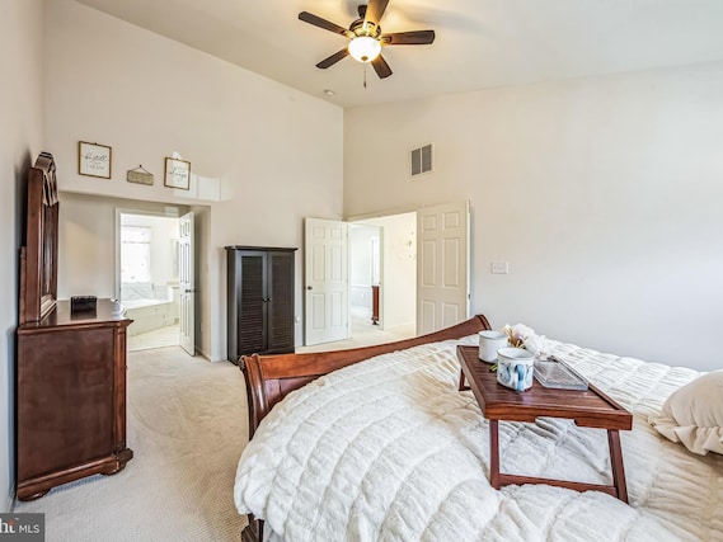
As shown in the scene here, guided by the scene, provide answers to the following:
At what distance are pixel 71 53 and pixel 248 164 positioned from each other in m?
1.94

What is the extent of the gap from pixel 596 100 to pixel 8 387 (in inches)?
191

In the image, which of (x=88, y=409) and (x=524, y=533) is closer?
(x=524, y=533)

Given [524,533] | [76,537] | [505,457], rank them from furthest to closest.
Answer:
[76,537] → [505,457] → [524,533]

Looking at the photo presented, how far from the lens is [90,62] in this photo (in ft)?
11.1

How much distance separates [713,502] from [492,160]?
3.50m

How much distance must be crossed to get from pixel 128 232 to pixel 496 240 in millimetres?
7903

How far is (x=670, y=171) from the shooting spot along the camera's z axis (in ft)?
9.35

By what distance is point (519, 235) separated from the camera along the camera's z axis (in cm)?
354

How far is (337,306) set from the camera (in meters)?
5.45

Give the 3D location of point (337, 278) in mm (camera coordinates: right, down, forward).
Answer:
(-398, 127, 5432)

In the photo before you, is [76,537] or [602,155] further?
[602,155]

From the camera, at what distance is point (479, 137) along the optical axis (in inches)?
149

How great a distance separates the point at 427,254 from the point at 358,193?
68.2 inches

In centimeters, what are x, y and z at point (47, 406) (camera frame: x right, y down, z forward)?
(-172, 74, 180)

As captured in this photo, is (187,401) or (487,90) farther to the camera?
(487,90)

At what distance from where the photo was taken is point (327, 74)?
4222 mm

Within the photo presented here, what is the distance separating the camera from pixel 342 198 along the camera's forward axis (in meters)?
5.55

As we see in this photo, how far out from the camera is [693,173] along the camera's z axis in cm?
277

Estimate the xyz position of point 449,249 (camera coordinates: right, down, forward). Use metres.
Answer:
(1.06, -0.26, 3.93)

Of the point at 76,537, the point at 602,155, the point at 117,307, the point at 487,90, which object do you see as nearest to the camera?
the point at 76,537

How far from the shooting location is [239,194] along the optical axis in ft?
14.5

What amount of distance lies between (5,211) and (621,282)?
14.6 ft
